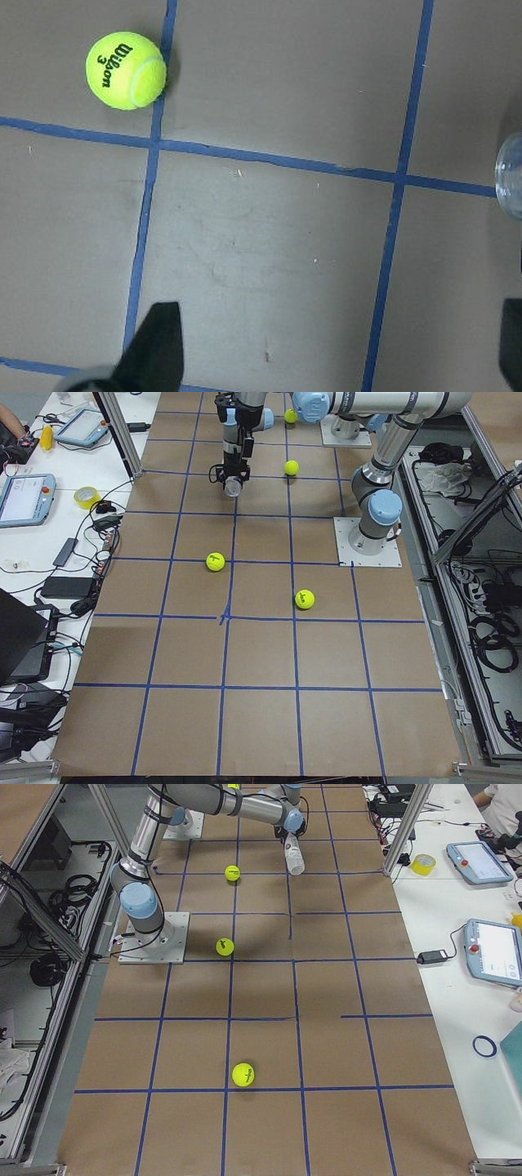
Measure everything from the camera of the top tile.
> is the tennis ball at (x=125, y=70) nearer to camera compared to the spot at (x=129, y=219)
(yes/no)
yes
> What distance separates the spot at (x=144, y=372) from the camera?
Its depth is about 11.4 centimetres.
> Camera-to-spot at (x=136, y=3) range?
50.0 centimetres.
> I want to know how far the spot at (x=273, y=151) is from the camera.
Somewhere near 50.3 centimetres.
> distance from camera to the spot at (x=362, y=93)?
Estimated at 49.1 centimetres.
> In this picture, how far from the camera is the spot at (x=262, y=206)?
Approximately 50.9 centimetres.
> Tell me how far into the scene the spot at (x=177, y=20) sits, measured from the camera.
I'd estimate 49.9 centimetres.
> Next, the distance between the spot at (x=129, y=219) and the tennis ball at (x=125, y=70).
They're about 14.7 centimetres apart.
